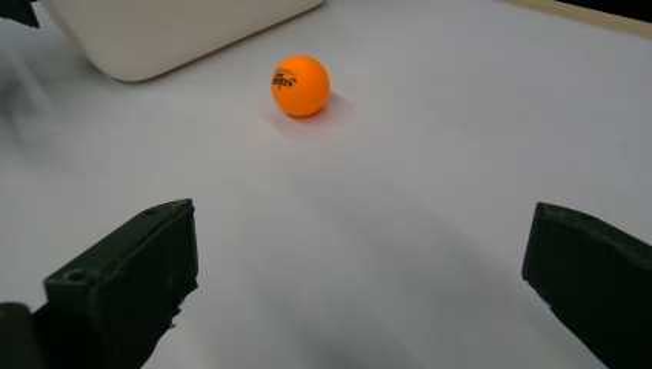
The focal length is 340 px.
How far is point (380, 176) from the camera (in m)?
0.197
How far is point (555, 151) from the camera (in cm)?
19.9
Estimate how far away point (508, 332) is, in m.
0.136
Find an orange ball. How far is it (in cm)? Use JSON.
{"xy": [299, 85], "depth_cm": 21.2}
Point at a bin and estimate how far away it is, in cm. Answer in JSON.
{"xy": [176, 31], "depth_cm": 26.5}
